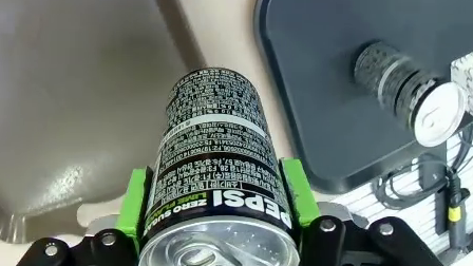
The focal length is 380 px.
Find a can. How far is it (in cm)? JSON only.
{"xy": [220, 248], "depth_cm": 9.9}
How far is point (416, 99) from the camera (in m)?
0.256
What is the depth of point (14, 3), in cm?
29.1
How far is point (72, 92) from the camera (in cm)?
32.8
